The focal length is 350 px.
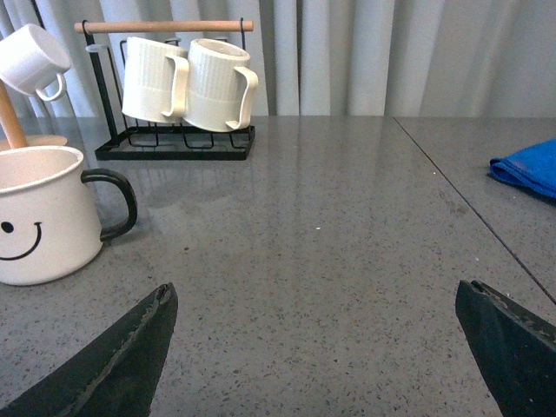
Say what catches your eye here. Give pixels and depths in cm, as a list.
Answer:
- blue cloth (530, 169): 39.6 cm

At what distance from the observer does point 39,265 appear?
25.7 cm

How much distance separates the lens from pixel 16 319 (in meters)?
0.242

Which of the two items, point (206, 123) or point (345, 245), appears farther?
point (206, 123)

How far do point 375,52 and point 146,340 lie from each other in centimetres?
70.3

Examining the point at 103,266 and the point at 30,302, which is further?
the point at 103,266

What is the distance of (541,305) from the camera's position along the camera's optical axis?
250mm

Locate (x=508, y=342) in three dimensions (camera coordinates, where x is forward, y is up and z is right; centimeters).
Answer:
(7.9, -3.0, 5.3)

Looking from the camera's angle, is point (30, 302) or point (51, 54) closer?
point (30, 302)

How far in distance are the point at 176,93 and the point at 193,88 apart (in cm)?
2.2

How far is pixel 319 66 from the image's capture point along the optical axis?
681 millimetres

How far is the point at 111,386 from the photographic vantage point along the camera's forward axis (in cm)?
7.0

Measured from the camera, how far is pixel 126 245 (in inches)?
12.56

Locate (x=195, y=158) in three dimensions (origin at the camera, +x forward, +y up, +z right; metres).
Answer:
(0.508, 0.080, -0.121)

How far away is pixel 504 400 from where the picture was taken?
82 millimetres

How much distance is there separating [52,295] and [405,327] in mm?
261

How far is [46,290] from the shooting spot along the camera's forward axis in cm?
26.7

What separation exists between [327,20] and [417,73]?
0.678ft
